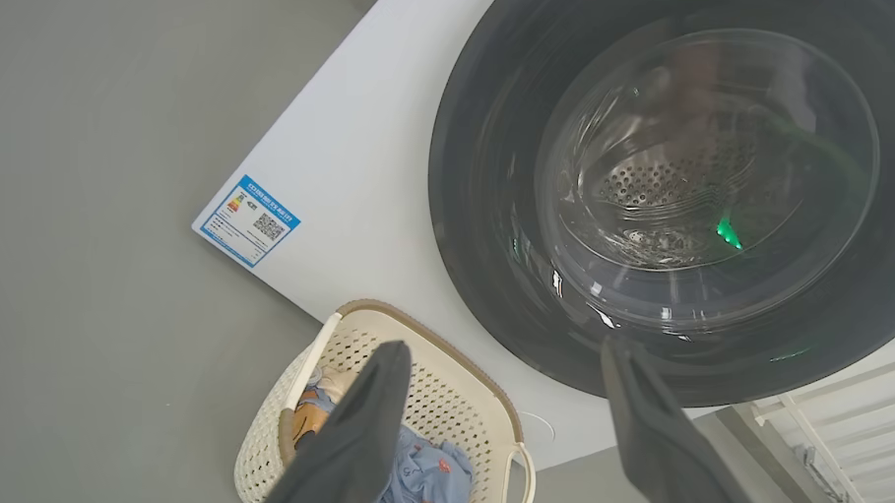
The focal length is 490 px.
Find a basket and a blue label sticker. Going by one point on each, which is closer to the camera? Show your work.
Basket: at (461, 410), depth ≈ 63.0 cm
Blue label sticker: at (250, 220), depth ≈ 50.1 cm
Compare the depths: 50.1 < 63.0
Closer to the camera: blue label sticker
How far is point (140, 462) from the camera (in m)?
0.402
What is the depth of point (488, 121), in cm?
38.7
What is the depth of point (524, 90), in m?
0.375
